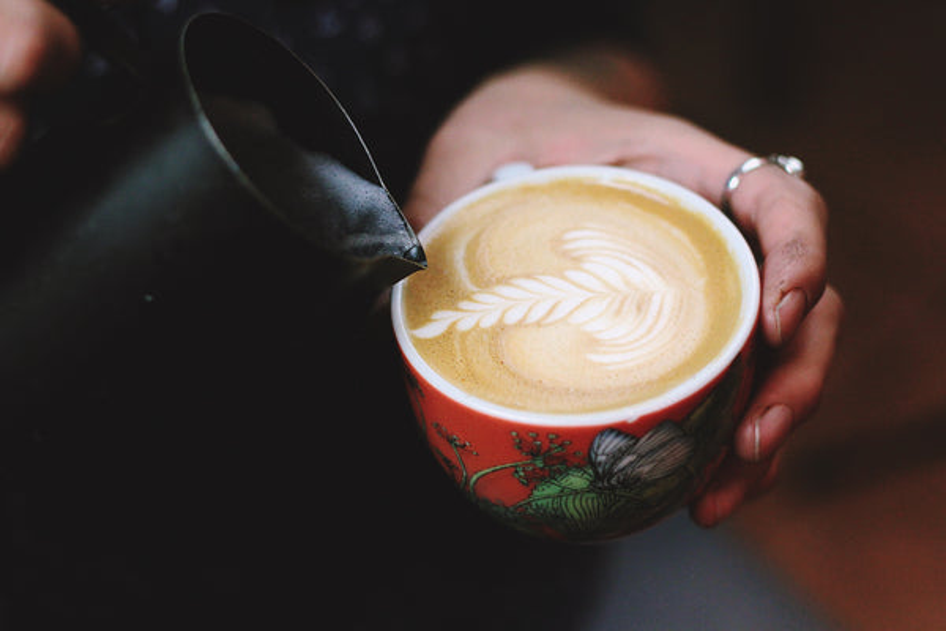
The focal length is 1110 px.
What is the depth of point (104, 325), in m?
0.220
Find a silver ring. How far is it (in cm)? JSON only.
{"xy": [754, 164], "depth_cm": 30.5}
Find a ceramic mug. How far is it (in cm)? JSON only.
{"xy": [596, 444], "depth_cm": 24.8}
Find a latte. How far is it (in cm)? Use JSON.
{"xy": [573, 297], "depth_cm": 28.4}
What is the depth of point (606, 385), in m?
0.260
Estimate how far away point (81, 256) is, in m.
0.220
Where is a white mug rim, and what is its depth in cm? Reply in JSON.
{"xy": [621, 410], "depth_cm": 24.6}
